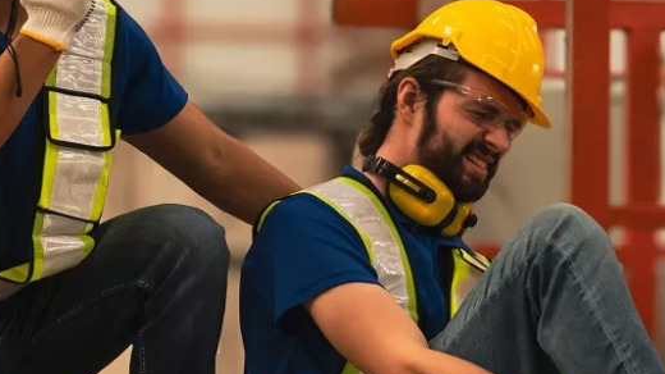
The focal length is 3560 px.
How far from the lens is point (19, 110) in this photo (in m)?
5.62

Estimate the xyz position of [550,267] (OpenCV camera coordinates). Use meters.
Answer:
(0.31, 0.12, 5.13)

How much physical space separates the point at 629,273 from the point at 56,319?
4157 millimetres

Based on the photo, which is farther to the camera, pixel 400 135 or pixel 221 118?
pixel 221 118

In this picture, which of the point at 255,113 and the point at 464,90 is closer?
the point at 464,90

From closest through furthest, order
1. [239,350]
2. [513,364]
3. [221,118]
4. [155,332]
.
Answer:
[513,364] < [155,332] < [239,350] < [221,118]

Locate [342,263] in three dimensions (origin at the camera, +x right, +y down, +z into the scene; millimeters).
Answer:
(15, 117, 5469)

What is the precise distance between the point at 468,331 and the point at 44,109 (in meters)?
1.22

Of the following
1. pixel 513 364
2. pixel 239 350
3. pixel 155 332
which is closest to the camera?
pixel 513 364

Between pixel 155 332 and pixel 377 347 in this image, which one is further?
pixel 155 332

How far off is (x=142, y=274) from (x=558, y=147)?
5.34m

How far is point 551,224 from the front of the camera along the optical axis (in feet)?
17.0

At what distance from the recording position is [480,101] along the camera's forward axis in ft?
19.5

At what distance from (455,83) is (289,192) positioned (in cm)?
89

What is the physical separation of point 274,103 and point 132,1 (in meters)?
3.00

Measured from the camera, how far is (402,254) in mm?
5776

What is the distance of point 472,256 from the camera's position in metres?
6.17

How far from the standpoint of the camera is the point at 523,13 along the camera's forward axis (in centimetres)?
611

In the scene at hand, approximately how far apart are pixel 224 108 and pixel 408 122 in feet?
58.9

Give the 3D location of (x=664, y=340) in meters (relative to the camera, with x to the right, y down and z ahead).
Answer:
(2.22, 1.02, 23.81)

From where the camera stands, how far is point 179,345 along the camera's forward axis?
6.31m

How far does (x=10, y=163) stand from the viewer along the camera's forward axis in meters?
6.18

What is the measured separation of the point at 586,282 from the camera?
5.07 meters
